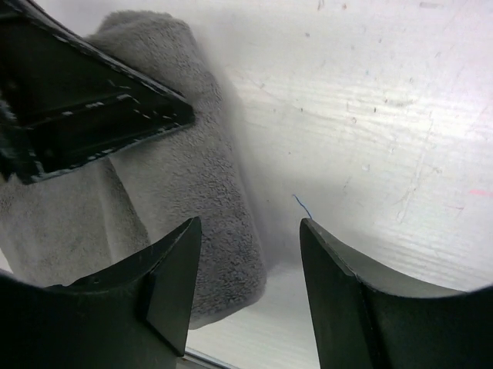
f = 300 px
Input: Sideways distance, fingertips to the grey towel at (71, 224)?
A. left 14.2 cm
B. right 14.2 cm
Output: A. left 14.2 cm
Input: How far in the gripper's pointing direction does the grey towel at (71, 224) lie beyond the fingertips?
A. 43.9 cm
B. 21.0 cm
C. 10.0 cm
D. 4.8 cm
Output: D. 4.8 cm
